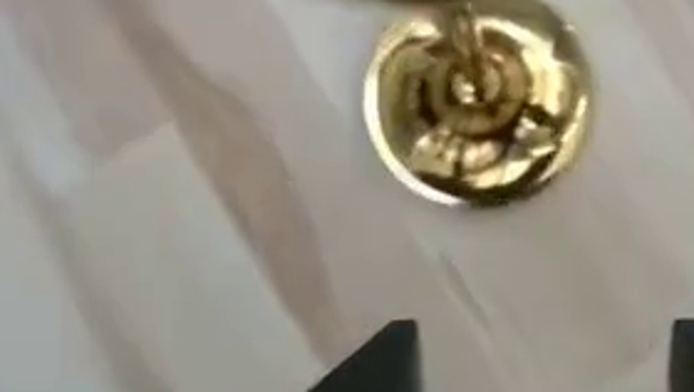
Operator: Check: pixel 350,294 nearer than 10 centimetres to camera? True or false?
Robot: false
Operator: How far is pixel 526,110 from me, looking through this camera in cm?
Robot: around 23.8 centimetres
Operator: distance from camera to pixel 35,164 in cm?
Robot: around 27.3 centimetres
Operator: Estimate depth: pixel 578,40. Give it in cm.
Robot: around 23.9 centimetres
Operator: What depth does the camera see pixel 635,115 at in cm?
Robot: around 23.6 centimetres
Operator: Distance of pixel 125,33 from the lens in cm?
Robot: around 26.6 centimetres
